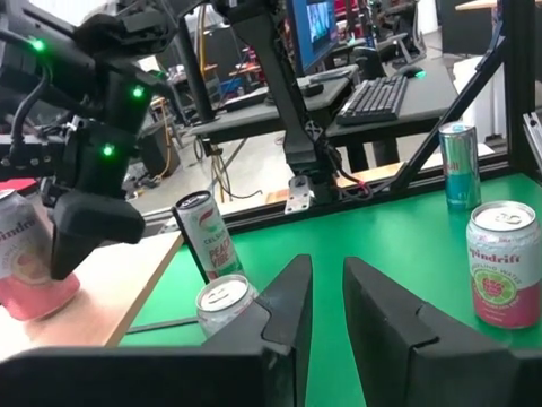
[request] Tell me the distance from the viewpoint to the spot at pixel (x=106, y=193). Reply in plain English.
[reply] From the viewpoint of this photo, the spot at pixel (x=106, y=193) is 13.4 in away.
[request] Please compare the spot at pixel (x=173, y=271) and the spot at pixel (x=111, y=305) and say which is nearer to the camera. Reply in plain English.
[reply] In the depth comparison of the spot at pixel (x=173, y=271) and the spot at pixel (x=111, y=305), the closer one is the spot at pixel (x=111, y=305).
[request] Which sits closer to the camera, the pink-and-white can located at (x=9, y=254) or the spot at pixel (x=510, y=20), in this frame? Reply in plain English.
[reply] Of the pink-and-white can located at (x=9, y=254) and the spot at pixel (x=510, y=20), nearest the camera position is the pink-and-white can located at (x=9, y=254).
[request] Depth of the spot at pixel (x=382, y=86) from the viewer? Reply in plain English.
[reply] The distance between the lens and the spot at pixel (x=382, y=86) is 46.8 in.
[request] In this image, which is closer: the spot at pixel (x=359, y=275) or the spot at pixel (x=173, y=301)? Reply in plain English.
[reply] Between the spot at pixel (x=173, y=301) and the spot at pixel (x=359, y=275), the nearer to the camera turns out to be the spot at pixel (x=359, y=275).
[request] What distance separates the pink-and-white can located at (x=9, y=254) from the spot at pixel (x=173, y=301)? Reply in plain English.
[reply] Going straight from the pink-and-white can located at (x=9, y=254) to the spot at pixel (x=173, y=301) covers 11.5 in.
